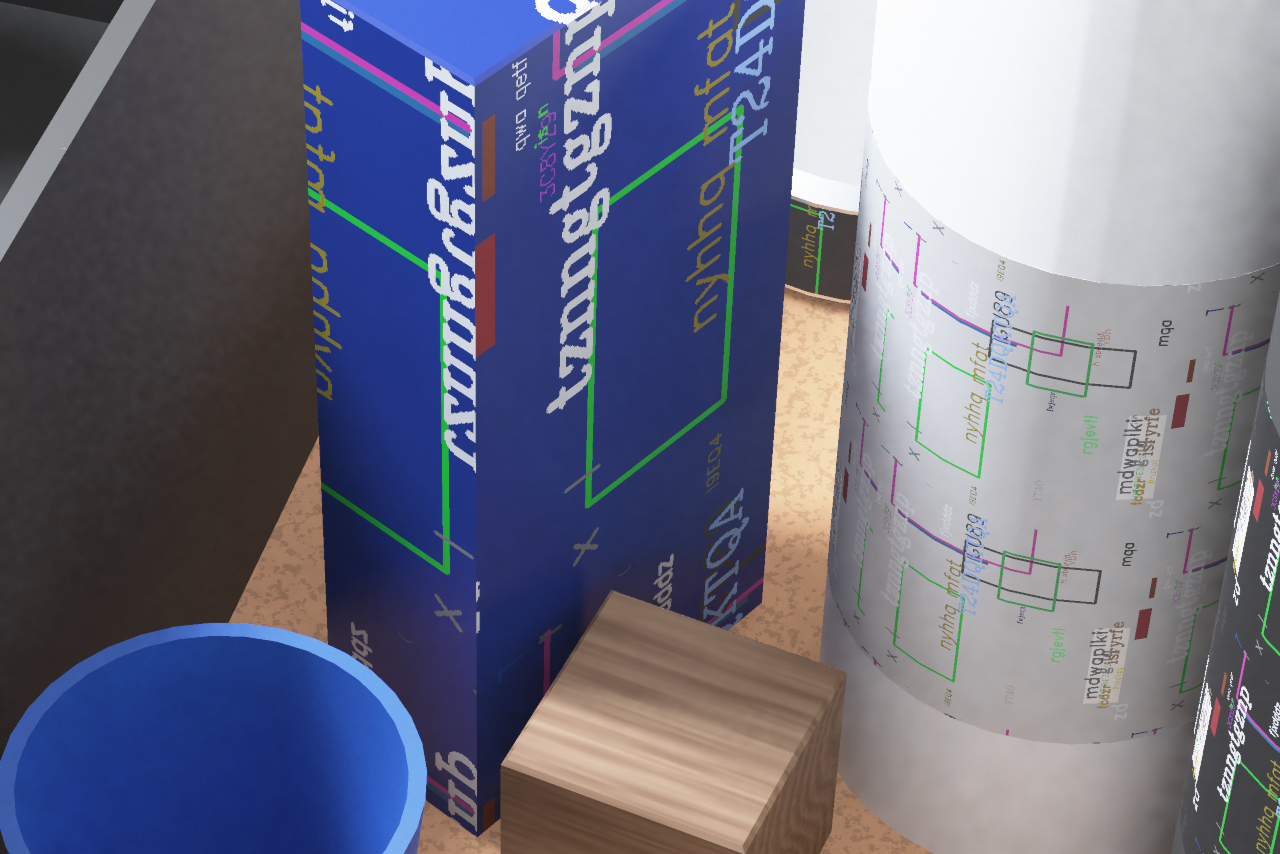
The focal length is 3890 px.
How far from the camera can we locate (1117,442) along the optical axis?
0.665 metres

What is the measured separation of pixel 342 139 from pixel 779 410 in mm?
206

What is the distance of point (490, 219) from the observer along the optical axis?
25.32 inches

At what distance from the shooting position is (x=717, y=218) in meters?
0.702

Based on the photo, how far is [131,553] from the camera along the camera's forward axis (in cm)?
71.5

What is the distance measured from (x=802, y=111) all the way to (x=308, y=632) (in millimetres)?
166

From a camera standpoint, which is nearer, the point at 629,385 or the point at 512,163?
the point at 512,163

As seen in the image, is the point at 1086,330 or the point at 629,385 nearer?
the point at 1086,330

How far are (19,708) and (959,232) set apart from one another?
0.181 meters

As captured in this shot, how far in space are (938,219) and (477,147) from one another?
0.080 m

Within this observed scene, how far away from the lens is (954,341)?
663 mm

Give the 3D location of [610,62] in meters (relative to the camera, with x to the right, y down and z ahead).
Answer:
(-0.005, -0.061, 0.648)

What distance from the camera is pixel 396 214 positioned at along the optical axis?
0.655 meters

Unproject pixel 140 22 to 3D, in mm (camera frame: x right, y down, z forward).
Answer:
(-85, -68, 658)

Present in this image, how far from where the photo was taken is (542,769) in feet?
2.303

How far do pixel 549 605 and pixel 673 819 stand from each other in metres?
0.054

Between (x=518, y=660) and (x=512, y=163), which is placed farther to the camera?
(x=518, y=660)

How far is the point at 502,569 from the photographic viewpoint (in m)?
0.706

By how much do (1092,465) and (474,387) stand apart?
0.107m

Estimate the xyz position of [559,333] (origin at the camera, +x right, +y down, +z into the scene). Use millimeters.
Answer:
(-14, -16, 679)

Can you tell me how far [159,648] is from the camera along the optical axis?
659mm
